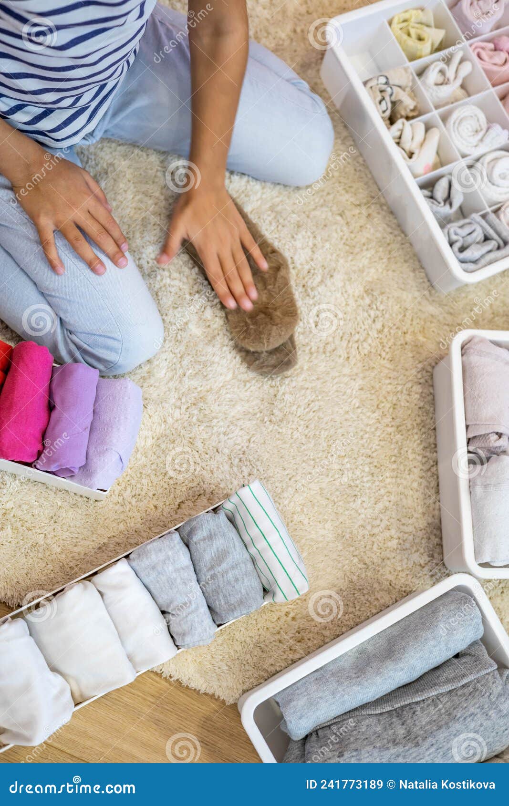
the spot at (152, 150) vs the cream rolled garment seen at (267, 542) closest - The cream rolled garment seen at (267, 542).
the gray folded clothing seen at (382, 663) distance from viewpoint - 102.3cm.
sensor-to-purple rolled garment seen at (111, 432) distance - 102.1cm.
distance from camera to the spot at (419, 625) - 103.8cm.
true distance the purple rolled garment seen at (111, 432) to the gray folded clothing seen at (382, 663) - 39.9cm.
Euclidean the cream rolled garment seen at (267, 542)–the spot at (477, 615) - 25.4cm.
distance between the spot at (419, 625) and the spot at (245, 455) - 28.9cm.
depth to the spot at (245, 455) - 113.1cm.
